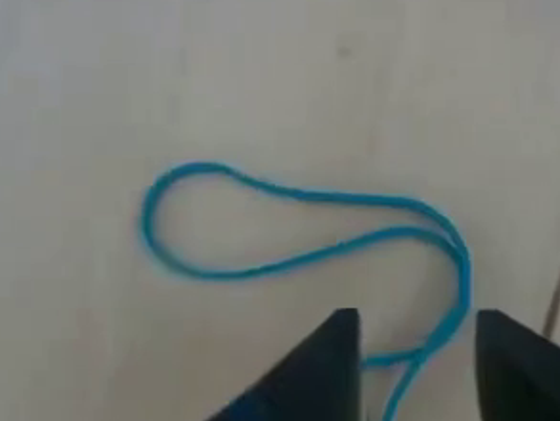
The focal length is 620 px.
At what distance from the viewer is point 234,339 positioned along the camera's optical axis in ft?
0.488

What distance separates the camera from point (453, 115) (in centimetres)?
14.9

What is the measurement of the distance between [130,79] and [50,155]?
2.7cm

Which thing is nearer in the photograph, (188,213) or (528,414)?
(528,414)

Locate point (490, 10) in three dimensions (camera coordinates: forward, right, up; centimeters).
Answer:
(15.1, 5.2, 5.0)

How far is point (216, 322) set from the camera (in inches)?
5.89

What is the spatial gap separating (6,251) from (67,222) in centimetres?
1.6

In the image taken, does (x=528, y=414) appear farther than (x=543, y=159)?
No

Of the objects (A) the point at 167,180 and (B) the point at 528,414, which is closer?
(B) the point at 528,414

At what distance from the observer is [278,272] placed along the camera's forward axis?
0.490 ft

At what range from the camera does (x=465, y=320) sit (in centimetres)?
14.4

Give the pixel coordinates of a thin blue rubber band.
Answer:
(297,243)

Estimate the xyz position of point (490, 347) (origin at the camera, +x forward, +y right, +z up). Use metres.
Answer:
(0.090, 0.032, -0.021)

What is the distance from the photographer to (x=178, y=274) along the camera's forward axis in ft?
0.498

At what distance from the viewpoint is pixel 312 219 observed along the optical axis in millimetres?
150

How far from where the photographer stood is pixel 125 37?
0.521 ft

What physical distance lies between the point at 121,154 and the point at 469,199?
85mm

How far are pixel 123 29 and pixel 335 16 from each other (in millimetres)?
53
